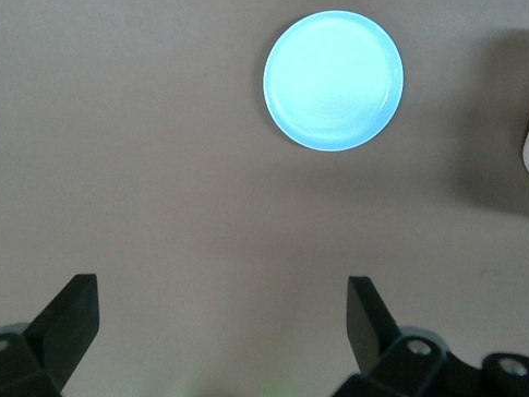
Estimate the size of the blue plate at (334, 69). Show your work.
Actual span ≈ 18.5 cm
Opposite edges: (333, 11), (333, 151)
Span in the image = 151 - 11 = 140 px
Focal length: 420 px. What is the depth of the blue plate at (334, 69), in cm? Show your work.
Depth = focal length · actual span / span in the image = 420 · 18.5 / 140 = 55.5 cm
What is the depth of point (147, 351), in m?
0.663
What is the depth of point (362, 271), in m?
0.634
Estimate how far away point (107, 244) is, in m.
0.627
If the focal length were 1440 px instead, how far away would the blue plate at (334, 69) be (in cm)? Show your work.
Depth = focal length · actual span / span in the image = 1440 · 18.5 / 140 = 190.3 cm
